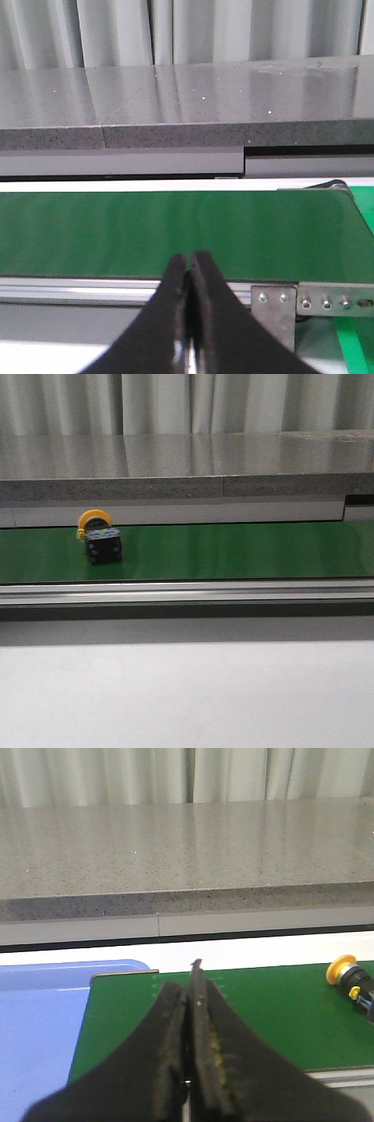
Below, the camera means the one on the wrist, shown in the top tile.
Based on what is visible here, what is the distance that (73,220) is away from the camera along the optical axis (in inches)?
15.43

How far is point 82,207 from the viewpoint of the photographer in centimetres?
41.6

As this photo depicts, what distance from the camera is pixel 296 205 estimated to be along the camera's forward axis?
39.5cm

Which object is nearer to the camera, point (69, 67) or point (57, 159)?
point (57, 159)

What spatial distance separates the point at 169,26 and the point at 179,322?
1.139 meters

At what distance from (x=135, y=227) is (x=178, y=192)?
7.9cm

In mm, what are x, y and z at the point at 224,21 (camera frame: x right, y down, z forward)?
(110, -481, 1111)

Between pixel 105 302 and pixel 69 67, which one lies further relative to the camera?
pixel 69 67

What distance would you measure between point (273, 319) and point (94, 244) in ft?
0.549

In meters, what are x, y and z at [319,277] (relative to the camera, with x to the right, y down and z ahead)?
(0.100, 0.068, 0.293)

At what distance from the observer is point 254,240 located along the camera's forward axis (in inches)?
13.50

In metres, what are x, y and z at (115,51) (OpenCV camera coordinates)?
(-0.220, -0.417, 1.178)

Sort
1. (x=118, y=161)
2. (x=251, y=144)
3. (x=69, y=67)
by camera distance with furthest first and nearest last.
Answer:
(x=69, y=67) → (x=118, y=161) → (x=251, y=144)

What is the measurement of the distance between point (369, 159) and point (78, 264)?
46.6cm

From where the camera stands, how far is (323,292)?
0.285 meters

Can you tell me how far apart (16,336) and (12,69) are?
108.7cm

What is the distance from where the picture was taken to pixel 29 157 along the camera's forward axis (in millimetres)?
650

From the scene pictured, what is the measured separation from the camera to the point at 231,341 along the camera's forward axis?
0.071 metres

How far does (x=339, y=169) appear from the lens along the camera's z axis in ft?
1.974

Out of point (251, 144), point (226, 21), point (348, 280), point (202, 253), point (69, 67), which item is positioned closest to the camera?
point (202, 253)

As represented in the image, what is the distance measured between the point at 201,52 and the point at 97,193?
843mm

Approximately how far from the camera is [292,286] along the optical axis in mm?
291

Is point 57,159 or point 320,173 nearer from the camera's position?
point 320,173
